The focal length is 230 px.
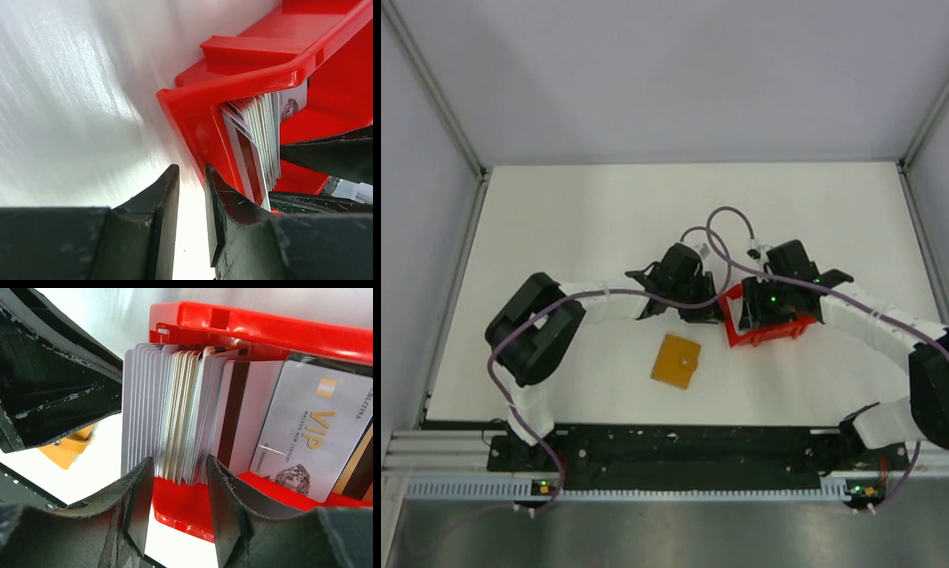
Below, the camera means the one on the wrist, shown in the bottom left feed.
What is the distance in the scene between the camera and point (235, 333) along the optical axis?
86mm

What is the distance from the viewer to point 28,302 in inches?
4.35

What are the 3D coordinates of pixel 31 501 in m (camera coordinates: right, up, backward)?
(-0.225, -0.104, -0.329)

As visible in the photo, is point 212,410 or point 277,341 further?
point 212,410

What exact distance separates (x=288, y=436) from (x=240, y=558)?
102 mm

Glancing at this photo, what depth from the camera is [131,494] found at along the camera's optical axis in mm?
88

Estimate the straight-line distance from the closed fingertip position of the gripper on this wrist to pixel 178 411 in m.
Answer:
0.035

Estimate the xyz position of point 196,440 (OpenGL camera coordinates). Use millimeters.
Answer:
(6, -6, -136)

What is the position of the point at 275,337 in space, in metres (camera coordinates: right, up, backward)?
(0.032, 0.034, -0.083)

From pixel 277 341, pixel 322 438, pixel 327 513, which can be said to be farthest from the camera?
pixel 322 438

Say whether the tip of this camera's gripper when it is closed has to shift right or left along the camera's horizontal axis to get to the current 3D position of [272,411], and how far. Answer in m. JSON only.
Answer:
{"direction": "right", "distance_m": 0.060}

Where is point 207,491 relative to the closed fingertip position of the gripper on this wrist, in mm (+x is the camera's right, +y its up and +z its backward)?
(18, -22, -5)

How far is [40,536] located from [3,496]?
16.37 inches

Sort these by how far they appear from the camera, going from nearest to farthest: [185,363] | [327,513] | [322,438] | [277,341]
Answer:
[327,513], [277,341], [185,363], [322,438]

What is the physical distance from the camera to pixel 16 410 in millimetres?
108

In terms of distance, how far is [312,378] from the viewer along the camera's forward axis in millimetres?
133

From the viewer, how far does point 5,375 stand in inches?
4.08

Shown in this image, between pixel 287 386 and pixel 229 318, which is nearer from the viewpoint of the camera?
pixel 229 318

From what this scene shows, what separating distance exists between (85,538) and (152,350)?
0.336 ft

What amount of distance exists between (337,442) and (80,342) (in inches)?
6.53

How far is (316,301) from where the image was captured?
135 millimetres

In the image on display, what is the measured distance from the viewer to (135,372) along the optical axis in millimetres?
131

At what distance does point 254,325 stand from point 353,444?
104 mm

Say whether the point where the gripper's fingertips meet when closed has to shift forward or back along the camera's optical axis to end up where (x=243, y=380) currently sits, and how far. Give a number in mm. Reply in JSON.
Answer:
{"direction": "back", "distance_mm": 21}

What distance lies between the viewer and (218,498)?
0.102 metres

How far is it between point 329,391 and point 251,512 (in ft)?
0.344

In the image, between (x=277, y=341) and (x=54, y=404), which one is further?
(x=54, y=404)
